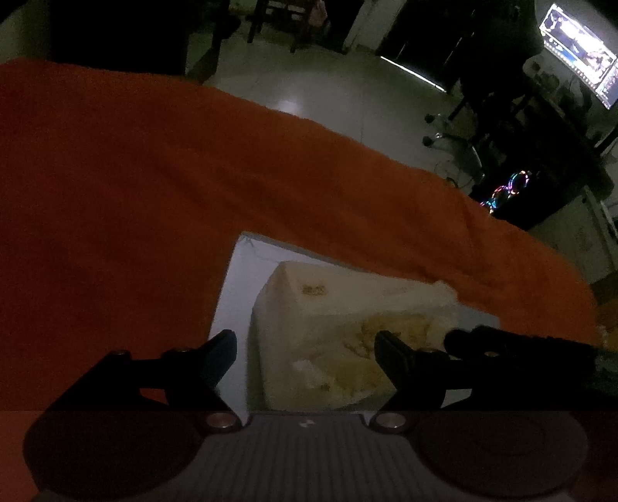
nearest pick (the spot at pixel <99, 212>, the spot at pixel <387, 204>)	The spot at pixel <99, 212>.
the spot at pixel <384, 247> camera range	360 millimetres.
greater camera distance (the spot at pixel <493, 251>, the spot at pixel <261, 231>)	The spot at pixel <493, 251>.
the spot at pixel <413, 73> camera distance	2054 millimetres.
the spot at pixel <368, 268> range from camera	338 millimetres.
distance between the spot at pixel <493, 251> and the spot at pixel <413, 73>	2482 millimetres.
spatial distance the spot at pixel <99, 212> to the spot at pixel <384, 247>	344 millimetres.
